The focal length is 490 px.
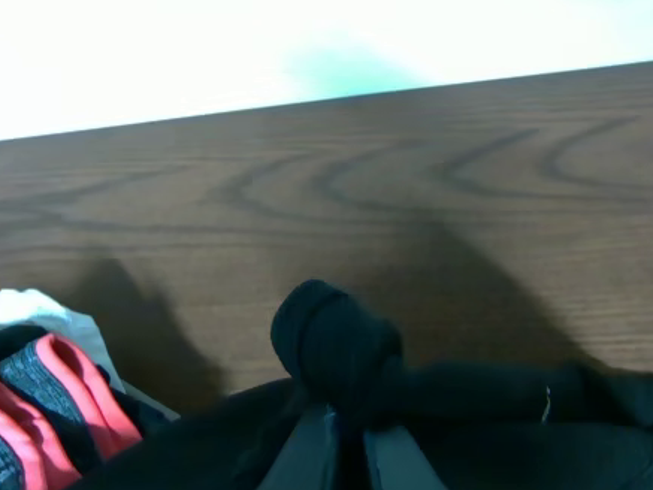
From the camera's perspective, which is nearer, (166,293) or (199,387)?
(199,387)

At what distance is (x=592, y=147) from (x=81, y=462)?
1.481 ft

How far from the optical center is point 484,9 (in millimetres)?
398

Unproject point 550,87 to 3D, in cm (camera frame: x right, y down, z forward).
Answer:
(21.6, -15.2, 45.4)

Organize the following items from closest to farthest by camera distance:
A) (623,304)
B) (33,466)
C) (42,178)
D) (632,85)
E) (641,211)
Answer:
(33,466), (623,304), (641,211), (632,85), (42,178)

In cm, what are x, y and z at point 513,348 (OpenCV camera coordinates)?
(14.1, 7.8, 35.9)

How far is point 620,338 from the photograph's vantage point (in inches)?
13.72

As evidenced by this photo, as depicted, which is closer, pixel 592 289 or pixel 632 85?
pixel 592 289

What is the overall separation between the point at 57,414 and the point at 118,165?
11.19 inches

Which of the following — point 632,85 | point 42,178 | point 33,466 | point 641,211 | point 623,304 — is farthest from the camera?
point 42,178

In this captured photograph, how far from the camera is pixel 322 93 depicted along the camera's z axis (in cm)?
48.7

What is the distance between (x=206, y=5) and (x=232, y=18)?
22 millimetres

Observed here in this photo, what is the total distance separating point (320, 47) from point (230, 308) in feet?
0.800

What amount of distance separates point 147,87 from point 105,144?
0.084 m

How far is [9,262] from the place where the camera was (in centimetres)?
47.3

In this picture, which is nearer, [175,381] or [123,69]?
[175,381]

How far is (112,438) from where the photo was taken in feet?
0.963

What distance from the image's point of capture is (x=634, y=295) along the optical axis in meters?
0.360

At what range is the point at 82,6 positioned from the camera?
399 mm

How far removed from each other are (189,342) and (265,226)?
0.390 feet

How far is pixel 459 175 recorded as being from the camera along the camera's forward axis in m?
0.430

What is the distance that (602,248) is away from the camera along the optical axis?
14.92 inches

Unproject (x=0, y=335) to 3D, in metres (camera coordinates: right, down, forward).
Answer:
(-0.198, 0.055, 0.304)
